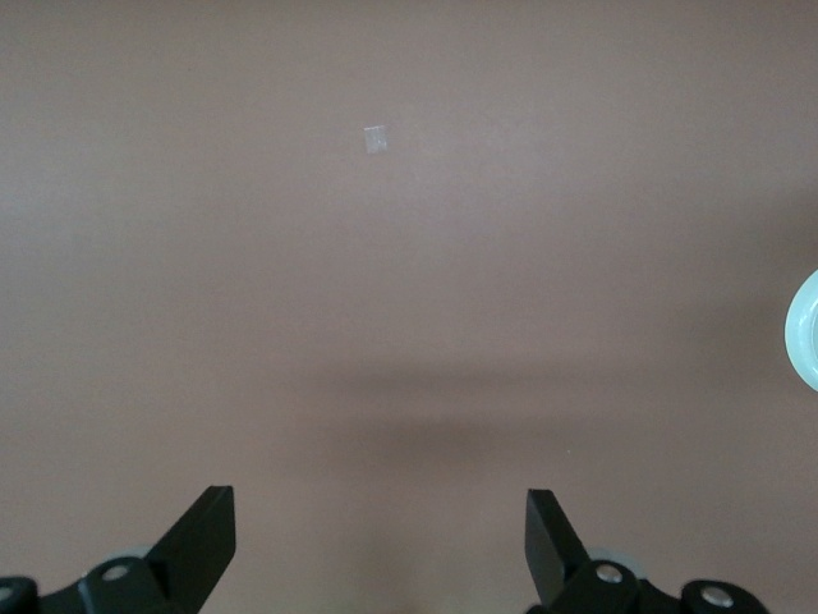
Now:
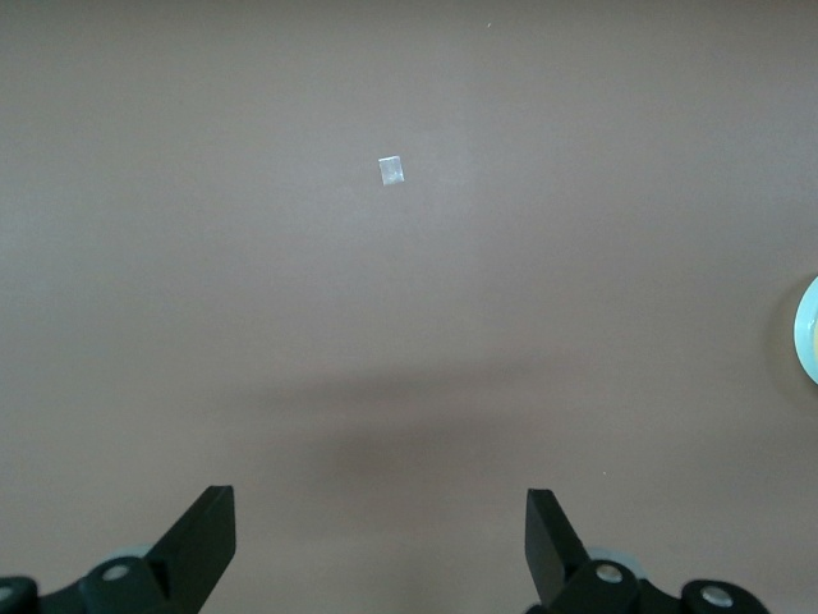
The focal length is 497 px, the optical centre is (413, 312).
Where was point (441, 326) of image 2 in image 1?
[414, 293]
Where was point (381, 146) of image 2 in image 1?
[366, 115]
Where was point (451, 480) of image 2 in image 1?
[416, 441]
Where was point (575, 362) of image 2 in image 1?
[545, 339]
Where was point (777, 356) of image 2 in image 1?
[765, 352]
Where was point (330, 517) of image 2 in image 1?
[302, 462]
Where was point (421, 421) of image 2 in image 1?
[390, 382]
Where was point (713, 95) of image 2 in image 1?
[715, 71]
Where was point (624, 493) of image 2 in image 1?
[587, 474]
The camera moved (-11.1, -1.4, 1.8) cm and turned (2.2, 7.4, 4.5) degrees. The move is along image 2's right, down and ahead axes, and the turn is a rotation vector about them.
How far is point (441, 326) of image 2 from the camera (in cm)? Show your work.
In image 1: (414, 293)
Lens distortion: small
Without the rotation = (414, 293) rotated by (-2.2, -7.4, -4.5) degrees = (349, 315)
Parallax in x = 349 - 441 = -92 px
Pixels from centre = 349 - 413 = -64 px
Depth = (focal length * move right - pixels from centre * move ahead) / parallax = (497 * (-11.1) - (-64) * 1.8) / (-92) = (-5516.7 - (-115.2)) / (-92) = -5401.5 / (-92) = 58.7 cm
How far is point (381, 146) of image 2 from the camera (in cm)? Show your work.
In image 1: (366, 115)
Lens distortion: small
Without the rotation = (366, 115) rotated by (-2.2, -7.4, -4.5) degrees = (286, 139)
Parallax in x = 286 - 381 = -95 px
Pixels from centre = 286 - 413 = -127 px
Depth = (focal length * move right - pixels from centre * move ahead) / parallax = (497 * (-11.1) - (-127) * 1.8) / (-95) = (-5516.7 - (-228.6)) / (-95) = -5288.1 / (-95) = 55.7 cm
